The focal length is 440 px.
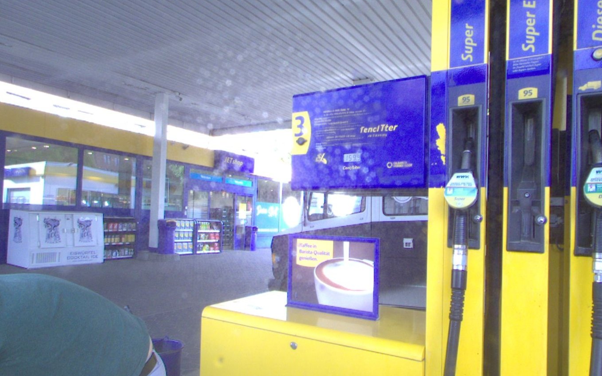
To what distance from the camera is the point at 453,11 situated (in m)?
1.20

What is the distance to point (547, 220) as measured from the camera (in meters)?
1.26

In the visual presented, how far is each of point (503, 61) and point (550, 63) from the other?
112 mm

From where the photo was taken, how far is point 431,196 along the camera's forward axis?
1.23 metres

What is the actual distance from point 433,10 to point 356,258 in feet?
15.5

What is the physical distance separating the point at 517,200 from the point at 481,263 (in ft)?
13.3

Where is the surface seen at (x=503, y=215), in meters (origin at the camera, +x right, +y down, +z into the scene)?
(0.63, 0.08, 1.36)

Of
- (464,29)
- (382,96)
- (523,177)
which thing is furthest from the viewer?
(382,96)

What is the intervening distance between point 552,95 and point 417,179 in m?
0.44

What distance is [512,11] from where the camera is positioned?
1.12 m

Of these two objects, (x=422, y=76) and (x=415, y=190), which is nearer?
(x=422, y=76)

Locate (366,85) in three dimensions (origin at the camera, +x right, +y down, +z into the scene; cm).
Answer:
(21, -30, 135)

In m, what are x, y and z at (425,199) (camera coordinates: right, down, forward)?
(0.35, 0.03, 1.21)

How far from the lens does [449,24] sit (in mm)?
1204

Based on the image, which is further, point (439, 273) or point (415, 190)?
point (439, 273)

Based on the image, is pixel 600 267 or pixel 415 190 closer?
pixel 415 190

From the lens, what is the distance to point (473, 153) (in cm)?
136

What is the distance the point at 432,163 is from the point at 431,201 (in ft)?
0.60

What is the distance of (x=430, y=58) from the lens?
1.19m

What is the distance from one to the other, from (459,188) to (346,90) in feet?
1.54

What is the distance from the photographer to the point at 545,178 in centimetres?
116

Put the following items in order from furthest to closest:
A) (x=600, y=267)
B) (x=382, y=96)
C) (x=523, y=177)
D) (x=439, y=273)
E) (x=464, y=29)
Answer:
(x=439, y=273) → (x=600, y=267) → (x=382, y=96) → (x=523, y=177) → (x=464, y=29)

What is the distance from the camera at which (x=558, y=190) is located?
1.24 metres
